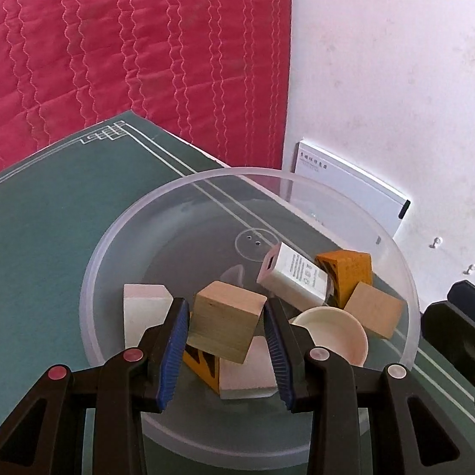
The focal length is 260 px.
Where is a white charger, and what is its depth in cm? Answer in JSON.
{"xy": [293, 278], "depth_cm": 15.6}
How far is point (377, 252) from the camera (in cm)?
19.0
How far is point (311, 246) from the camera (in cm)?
21.9
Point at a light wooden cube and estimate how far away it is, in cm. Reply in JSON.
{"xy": [227, 327], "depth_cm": 11.6}
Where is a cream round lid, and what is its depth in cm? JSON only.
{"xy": [334, 331], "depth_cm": 14.3}
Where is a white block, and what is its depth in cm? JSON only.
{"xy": [144, 307], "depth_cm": 14.3}
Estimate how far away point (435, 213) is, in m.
0.556
